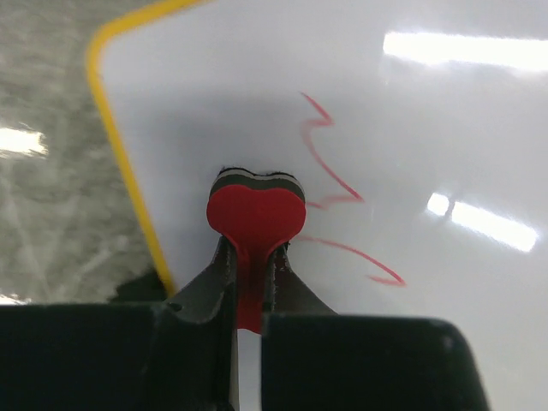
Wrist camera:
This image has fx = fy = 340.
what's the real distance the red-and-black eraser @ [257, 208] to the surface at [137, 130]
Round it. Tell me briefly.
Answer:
Close to 9 cm.
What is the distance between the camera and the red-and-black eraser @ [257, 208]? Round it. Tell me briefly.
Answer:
Somewhere near 12 cm.
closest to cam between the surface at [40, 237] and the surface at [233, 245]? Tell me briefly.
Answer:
Should be the surface at [233, 245].
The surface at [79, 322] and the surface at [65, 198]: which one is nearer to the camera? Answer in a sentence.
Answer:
The surface at [79, 322] is in front.
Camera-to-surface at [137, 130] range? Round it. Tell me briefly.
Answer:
17 cm from the camera.
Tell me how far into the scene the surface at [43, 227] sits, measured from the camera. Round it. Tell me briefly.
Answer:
Maybe 16 cm.
